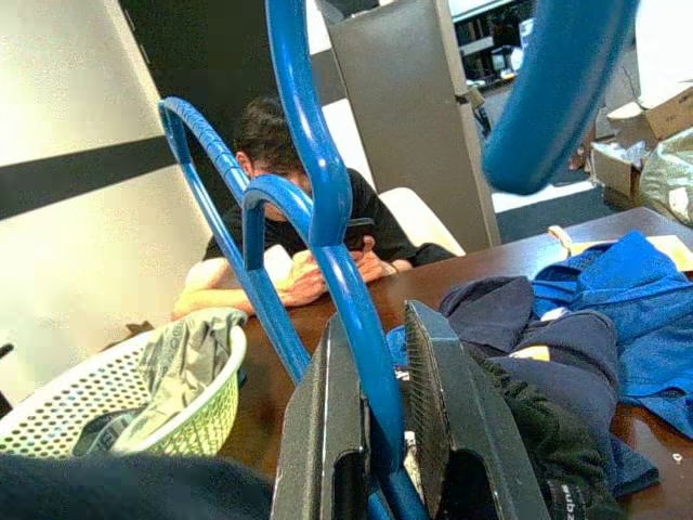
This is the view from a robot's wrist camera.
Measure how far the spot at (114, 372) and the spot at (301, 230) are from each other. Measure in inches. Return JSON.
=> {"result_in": 24.8}
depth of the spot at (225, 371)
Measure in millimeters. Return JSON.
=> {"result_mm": 450}
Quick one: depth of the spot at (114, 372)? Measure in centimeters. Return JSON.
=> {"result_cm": 60.2}
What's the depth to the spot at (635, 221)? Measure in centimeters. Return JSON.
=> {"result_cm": 63.3}
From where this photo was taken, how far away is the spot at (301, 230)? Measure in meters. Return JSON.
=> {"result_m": 0.080}
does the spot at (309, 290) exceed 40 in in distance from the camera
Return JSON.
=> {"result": false}
